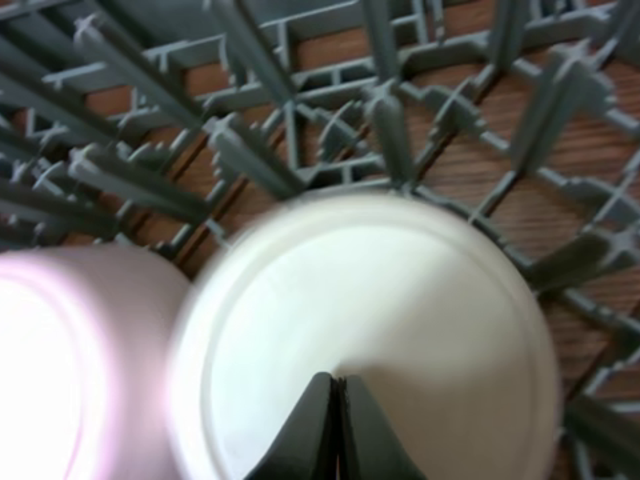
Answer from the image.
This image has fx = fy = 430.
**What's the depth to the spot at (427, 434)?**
~9.5 cm.

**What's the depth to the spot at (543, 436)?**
~9.8 cm.

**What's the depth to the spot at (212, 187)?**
~23.1 cm.

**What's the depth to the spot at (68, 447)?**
~12.1 cm.

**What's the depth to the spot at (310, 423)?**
~6.9 cm.

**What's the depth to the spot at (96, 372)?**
~12.3 cm.

